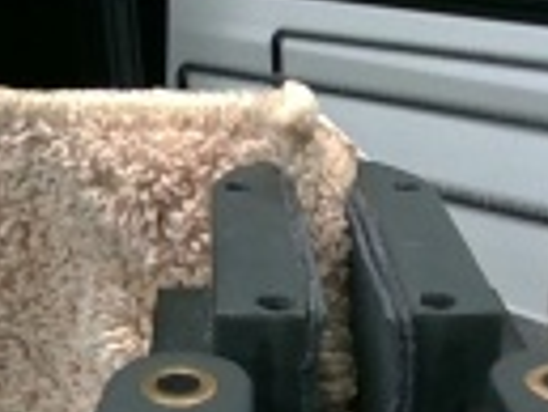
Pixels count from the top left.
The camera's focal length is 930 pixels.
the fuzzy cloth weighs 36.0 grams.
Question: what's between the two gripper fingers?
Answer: the edge of the fuzzy cloth

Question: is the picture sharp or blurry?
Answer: blurry and low-res

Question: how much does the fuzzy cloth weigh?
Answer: the fuzzy cloth weighs 36.0 grams.

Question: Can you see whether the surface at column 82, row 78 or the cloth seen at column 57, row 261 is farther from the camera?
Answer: The surface at column 82, row 78 is further.

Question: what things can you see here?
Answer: fuzzy beige cloth, dark gripper fingers, pale grooved panel

